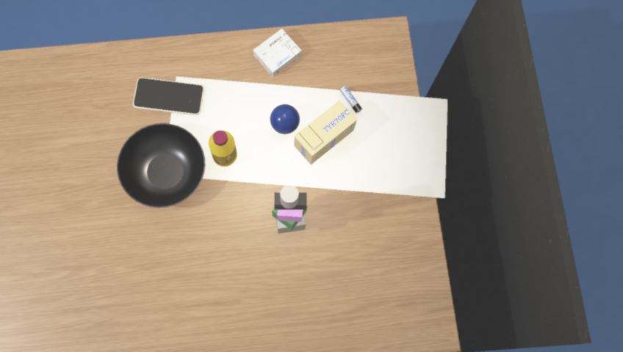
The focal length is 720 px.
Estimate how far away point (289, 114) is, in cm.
155.9
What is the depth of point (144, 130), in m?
1.55
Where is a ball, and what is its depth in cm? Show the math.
Pixel: (284, 119)
Edge pixels: (269, 119), (300, 119)
Size in pixels = 300 − 269 = 31 px
True size ≈ 6.5 cm
Depth = focal length × true size ÷ size in pixels = 720 × 6.5 ÷ 31 = 151.0 cm
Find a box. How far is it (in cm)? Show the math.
Pixel: (277, 53)
Edge pixels: (261, 64), (292, 41)
Size in pixels = √((292 − 261)² + (64 − 41)²) = 39 px
True size ≈ 9.0 cm
Depth = focal length × true size ÷ size in pixels = 720 × 9.0 ÷ 39 = 166.2 cm
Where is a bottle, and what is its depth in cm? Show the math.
Pixel: (222, 148)
Edge pixels: (211, 152), (234, 144)
Size in pixels = √((234 − 211)² + (152 − 144)²) = 24 px
True size ≈ 5.0 cm
Depth = focal length × true size ÷ size in pixels = 720 × 5.0 ÷ 24 = 150.0 cm
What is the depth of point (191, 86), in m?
1.63
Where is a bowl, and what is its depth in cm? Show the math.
Pixel: (161, 165)
Edge pixels: (117, 165), (205, 165)
Size in pixels = 205 − 117 = 88 px
True size ≈ 18.5 cm
Depth = focal length × true size ÷ size in pixels = 720 × 18.5 ÷ 88 = 151.4 cm
